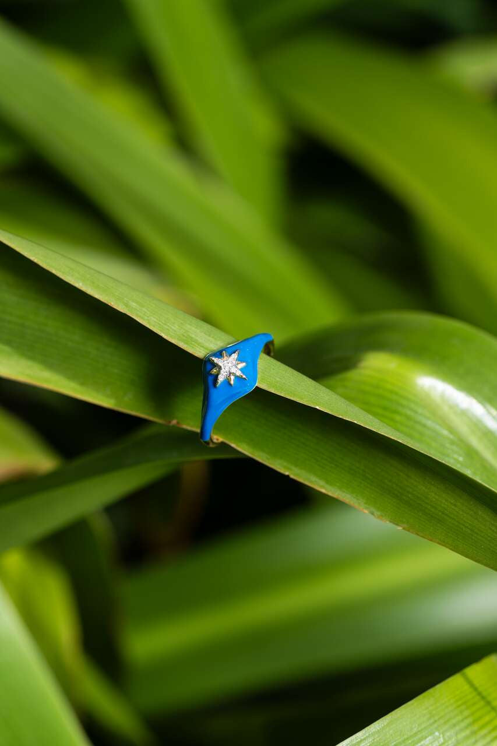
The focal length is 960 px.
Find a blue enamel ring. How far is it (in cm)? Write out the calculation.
Pixel: (230, 377)
Opposite edges: (200, 439), (257, 334)
Size in pixels = √((257 - 200)² + (439 - 334)²) = 119 px
True size ≈ 2.0 cm
Depth = focal length × true size / size in pixels = 960 × 2.0 / 119 = 16.1 cm
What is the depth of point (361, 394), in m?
0.172
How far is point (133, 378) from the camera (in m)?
0.176
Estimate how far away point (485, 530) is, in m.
0.155
